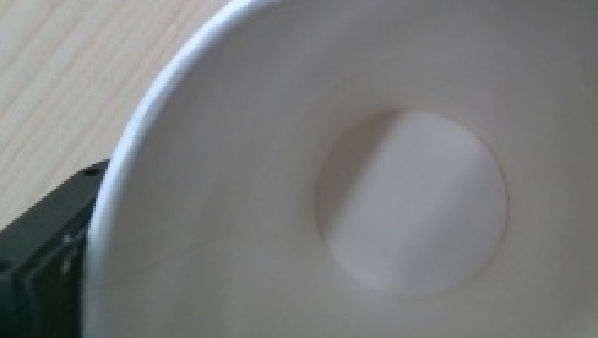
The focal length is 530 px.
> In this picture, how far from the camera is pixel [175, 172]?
Approximately 7.4 centimetres.
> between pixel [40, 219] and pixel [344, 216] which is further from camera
Pixel [344, 216].
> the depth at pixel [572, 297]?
Approximately 8.8 centimetres.
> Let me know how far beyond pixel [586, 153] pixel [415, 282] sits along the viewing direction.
Approximately 5.6 centimetres.
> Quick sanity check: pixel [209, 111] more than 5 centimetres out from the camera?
Yes.
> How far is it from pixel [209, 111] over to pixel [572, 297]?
Approximately 6.7 centimetres.
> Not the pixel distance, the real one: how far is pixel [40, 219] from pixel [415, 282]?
Approximately 9.7 centimetres.
